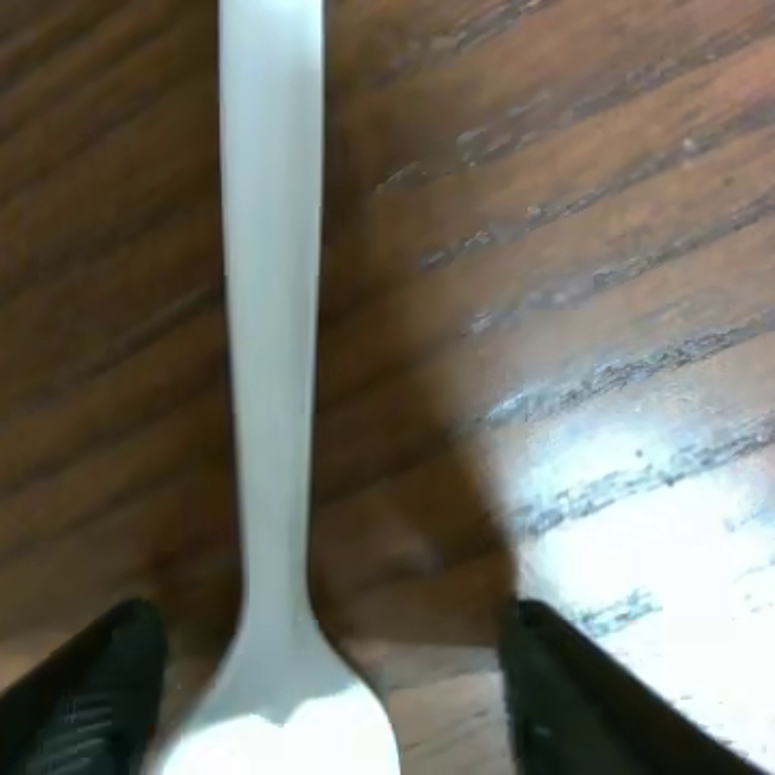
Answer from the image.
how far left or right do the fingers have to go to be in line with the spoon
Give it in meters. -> 0.004 m to the left or so.
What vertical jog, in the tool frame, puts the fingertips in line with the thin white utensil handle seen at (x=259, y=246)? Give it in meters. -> The gripper should go 0.051 m up.
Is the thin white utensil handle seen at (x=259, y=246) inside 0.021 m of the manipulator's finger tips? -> No.
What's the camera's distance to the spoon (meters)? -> 0.100 m, roughly.
